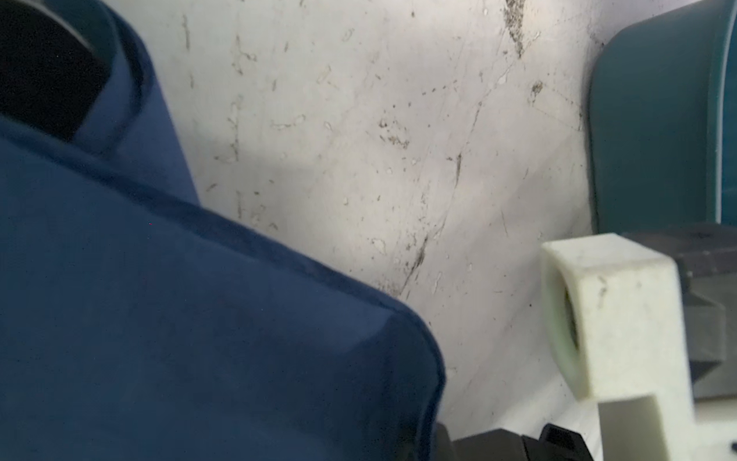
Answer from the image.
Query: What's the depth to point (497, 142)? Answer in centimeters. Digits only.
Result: 16.9
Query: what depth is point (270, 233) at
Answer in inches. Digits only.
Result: 4.8
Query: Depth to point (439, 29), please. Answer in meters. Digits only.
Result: 0.145
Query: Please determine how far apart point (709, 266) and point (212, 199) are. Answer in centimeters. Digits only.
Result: 11.6
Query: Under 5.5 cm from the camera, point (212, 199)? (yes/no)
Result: No.
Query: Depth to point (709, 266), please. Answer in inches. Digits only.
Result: 2.6
